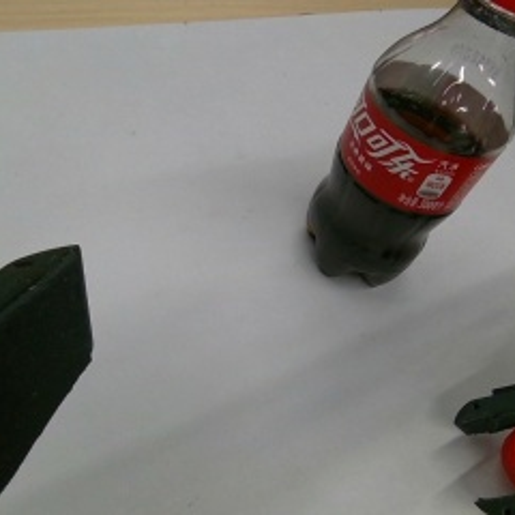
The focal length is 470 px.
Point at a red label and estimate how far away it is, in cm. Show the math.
Pixel: (421, 179)
Edge pixels: (346, 127), (464, 193)
Apparent size = √((464 − 346)² + (193 − 127)²) = 135 px
Real size ≈ 5.6 cm
Depth = focal length × real size ÷ apparent size = 470 × 5.6 ÷ 135 = 19.5 cm
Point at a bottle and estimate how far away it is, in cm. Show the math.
Pixel: (430, 125)
Edge pixels: (358, 97), (492, 161)
Apparent size = √((492 − 358)² + (161 − 97)²) = 148 px
Real size ≈ 5.8 cm
Depth = focal length × real size ÷ apparent size = 470 × 5.8 ÷ 148 = 18.4 cm
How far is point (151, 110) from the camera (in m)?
0.289
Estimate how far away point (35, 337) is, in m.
0.074
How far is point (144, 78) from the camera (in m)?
0.306
